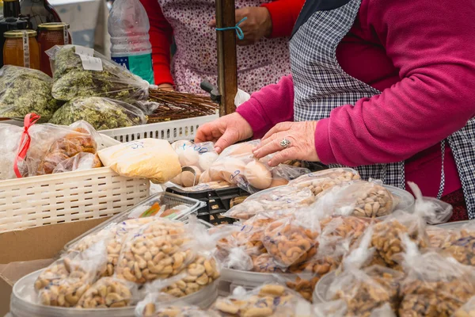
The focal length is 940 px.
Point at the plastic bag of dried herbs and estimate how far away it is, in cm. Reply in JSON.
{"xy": [92, 76], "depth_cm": 227.4}
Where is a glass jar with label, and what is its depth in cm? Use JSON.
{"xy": [51, 40], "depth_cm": 245.3}
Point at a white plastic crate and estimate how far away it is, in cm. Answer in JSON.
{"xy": [161, 130], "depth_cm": 225.1}
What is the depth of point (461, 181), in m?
1.877
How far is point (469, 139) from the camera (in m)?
1.884
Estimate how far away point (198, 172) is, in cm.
191.1
